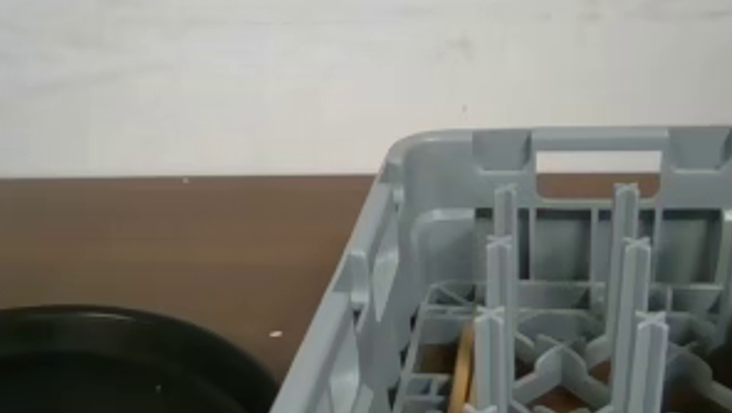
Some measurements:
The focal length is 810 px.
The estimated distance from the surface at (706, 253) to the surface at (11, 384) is 37.5 centimeters.
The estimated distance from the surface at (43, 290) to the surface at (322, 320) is 32.2 centimeters.
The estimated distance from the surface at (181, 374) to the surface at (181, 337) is 2.0 centimeters.
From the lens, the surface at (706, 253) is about 42.1 centimeters away.
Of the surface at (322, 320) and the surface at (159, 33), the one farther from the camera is the surface at (159, 33).
